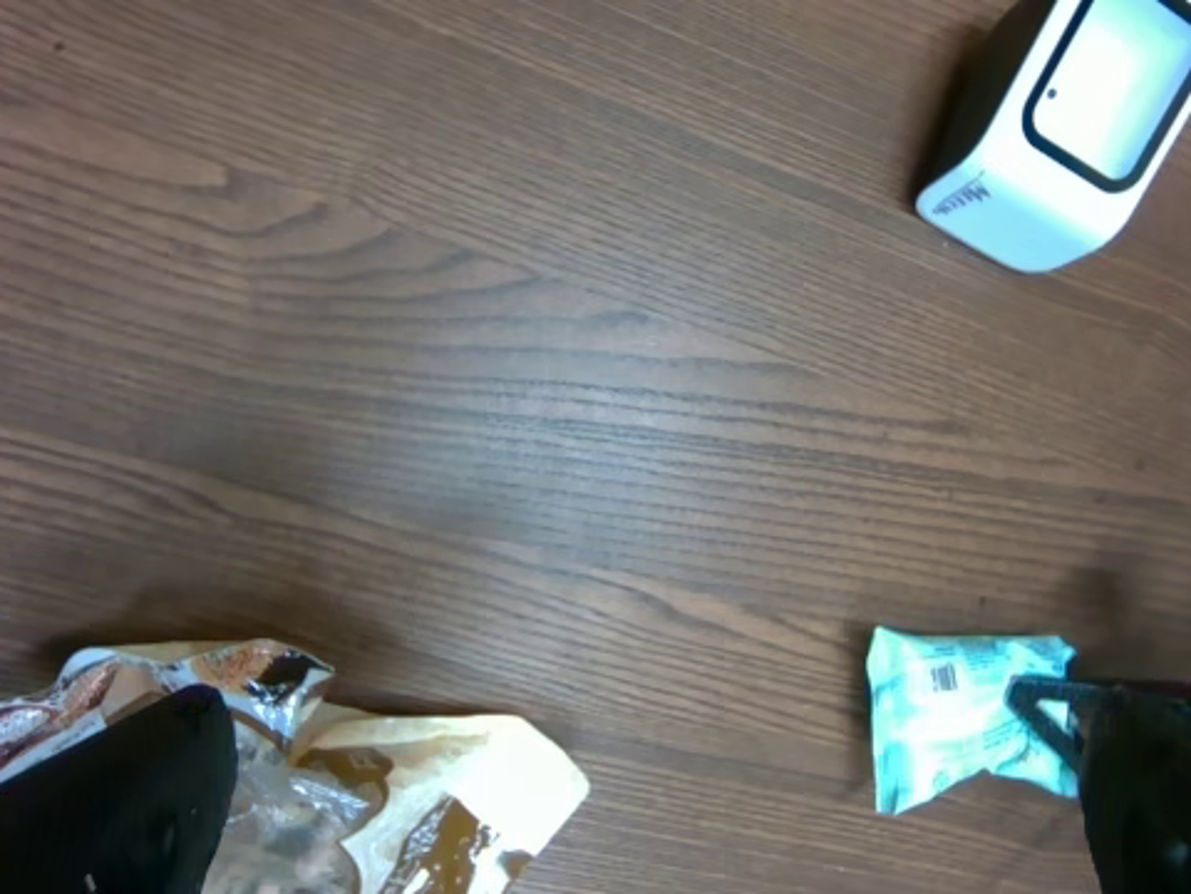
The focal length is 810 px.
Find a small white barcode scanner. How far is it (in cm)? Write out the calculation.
Location: (1088, 75)
Opposite edges: (976, 59), (1159, 164)
Span in pixels = sqrt((1159 - 976)^2 + (164 - 59)^2) = 211 px
Physical span ≈ 10.2 cm
Depth = focal length * physical span / span in pixels = 810 * 10.2 / 211 = 39.2 cm
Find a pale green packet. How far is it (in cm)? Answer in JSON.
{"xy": [951, 733], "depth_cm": 39.9}
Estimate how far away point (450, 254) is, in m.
0.354
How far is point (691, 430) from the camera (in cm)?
38.6
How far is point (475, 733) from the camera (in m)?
0.339
